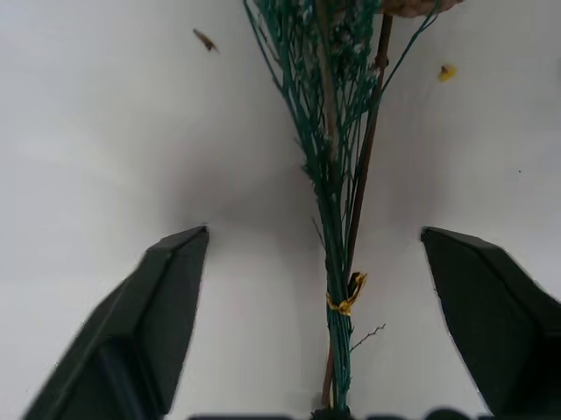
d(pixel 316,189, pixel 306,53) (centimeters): 3.4
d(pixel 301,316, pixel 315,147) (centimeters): 6.5
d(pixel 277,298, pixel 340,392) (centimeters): 3.7
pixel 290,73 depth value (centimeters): 8.4
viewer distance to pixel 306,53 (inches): 3.2
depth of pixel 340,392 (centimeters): 11.5
